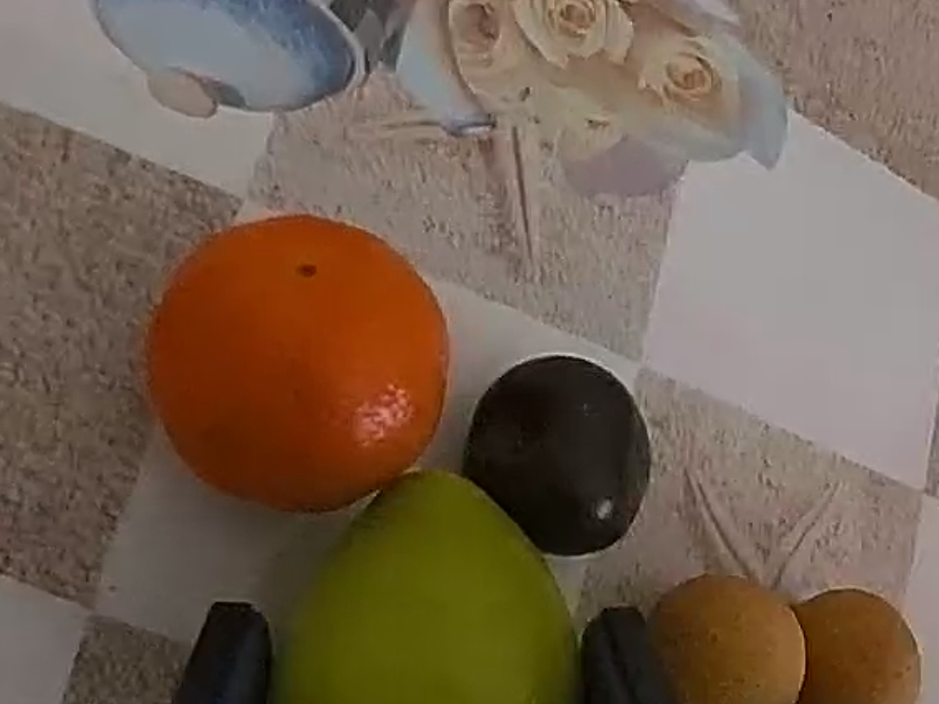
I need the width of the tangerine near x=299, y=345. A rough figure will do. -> 0.04 meters
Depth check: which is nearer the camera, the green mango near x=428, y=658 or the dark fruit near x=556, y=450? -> the green mango
